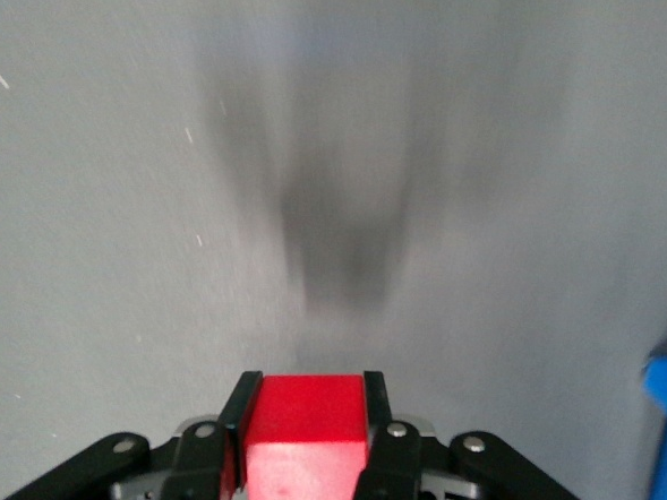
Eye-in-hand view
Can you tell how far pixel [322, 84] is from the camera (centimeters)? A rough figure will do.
Approx. 17 cm.
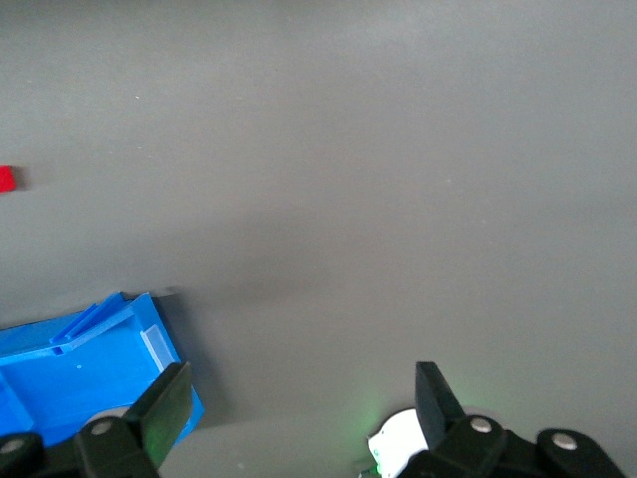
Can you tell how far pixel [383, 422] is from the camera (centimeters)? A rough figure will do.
Approx. 74 cm.
